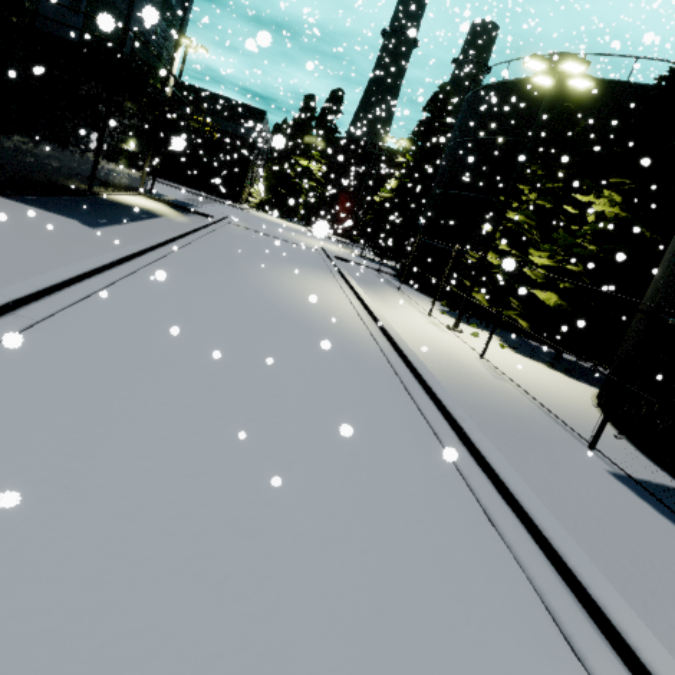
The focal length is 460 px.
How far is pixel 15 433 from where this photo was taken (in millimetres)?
4321

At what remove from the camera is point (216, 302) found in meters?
11.0

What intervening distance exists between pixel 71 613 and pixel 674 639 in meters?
5.95

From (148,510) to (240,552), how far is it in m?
0.88

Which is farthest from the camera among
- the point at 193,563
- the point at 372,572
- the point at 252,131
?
the point at 252,131

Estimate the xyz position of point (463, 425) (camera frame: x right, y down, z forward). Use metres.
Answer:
(2.08, 1.45, 8.04)

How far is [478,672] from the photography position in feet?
12.6

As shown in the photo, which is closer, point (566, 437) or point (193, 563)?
point (193, 563)

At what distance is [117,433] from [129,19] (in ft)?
70.4

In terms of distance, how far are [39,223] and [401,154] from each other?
49.0 meters

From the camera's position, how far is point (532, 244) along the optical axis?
21568 millimetres

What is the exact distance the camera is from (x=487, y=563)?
16.9ft

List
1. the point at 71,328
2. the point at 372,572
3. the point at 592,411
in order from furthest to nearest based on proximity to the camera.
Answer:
1. the point at 592,411
2. the point at 71,328
3. the point at 372,572

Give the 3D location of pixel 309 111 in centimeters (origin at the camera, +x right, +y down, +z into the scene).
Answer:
(-374, -2978, 5780)

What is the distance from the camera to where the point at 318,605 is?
385 centimetres

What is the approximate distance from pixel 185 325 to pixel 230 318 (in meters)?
1.53

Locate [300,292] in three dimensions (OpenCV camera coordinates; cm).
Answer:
(-131, -162, 1588)

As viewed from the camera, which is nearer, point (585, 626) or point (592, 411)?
point (585, 626)

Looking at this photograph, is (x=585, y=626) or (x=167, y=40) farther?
(x=167, y=40)

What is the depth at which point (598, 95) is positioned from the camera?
20841 mm

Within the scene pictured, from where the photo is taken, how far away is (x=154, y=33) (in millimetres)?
22206

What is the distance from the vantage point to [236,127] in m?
49.5

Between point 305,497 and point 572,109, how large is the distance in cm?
2107
